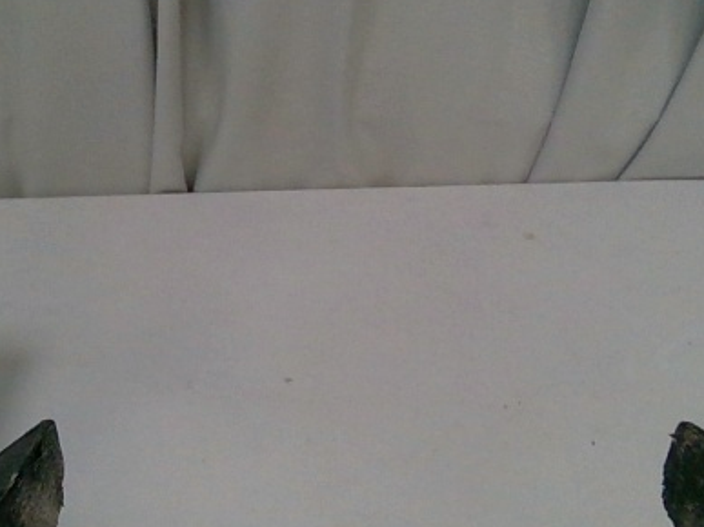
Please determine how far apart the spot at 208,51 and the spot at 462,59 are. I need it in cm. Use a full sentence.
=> From the spot at 208,51 to the spot at 462,59 it is 19.1 centimetres.
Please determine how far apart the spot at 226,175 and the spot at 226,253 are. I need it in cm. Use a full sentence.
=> From the spot at 226,175 to the spot at 226,253 it is 9.9 centimetres.
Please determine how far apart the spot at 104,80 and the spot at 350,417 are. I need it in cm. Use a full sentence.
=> From the spot at 104,80 to the spot at 350,417 it is 30.6 centimetres.
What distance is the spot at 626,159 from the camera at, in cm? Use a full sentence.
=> The camera is separated from the spot at 626,159 by 63.7 centimetres.
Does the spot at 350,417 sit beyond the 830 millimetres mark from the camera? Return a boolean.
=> false
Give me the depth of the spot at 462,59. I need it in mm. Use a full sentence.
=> The spot at 462,59 is at a depth of 557 millimetres.
